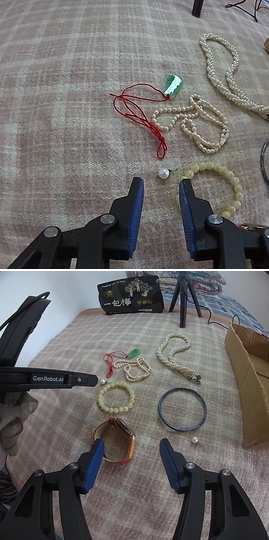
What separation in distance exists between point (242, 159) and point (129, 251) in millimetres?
143

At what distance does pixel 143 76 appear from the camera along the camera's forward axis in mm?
180

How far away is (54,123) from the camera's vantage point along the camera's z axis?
0.149m

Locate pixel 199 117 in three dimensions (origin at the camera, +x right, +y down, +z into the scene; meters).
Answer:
(0.062, -0.017, 0.170)

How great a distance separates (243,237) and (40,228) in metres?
0.133

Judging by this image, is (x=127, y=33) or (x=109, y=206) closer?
(x=109, y=206)

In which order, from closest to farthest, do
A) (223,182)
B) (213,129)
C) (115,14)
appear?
(223,182)
(213,129)
(115,14)

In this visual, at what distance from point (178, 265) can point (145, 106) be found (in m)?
0.139

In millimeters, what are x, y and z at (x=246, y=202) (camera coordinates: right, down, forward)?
(101, 64, 141)

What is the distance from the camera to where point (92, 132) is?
15.1 cm

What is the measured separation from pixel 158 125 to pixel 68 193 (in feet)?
0.304

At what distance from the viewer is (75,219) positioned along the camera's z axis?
0.122m

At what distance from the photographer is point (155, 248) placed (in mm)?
121

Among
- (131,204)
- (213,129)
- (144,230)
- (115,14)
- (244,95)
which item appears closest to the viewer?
(131,204)

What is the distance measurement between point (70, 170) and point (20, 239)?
0.073m

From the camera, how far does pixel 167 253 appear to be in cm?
12.0

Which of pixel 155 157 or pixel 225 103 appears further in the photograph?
pixel 225 103

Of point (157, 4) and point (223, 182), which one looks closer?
point (223, 182)

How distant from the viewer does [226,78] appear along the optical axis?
192 millimetres

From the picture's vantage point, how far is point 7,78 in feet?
0.524

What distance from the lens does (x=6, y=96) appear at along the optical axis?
0.498 ft

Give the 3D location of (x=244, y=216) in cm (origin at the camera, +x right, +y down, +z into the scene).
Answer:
(9.7, 7.5, 13.5)

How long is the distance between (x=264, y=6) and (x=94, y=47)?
1.799 feet
